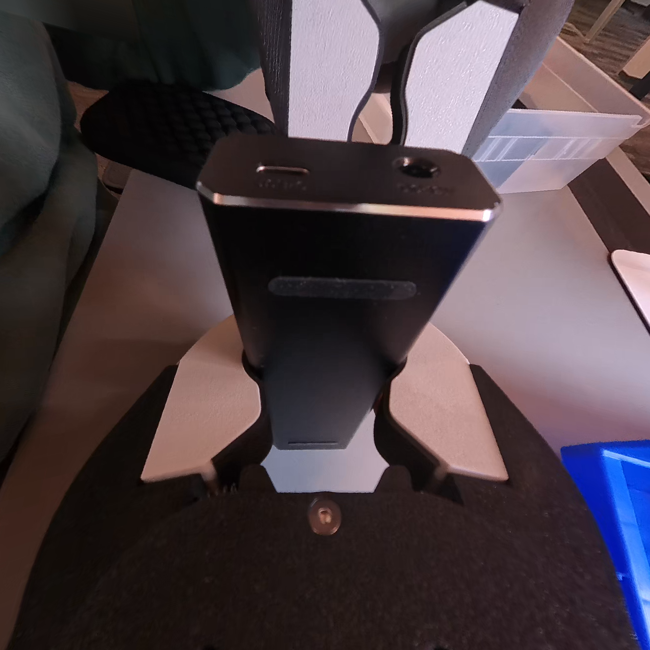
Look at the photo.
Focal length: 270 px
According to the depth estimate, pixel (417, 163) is five centimetres from the camera.
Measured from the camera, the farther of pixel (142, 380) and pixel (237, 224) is pixel (142, 380).
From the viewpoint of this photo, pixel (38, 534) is fourteen centimetres away.
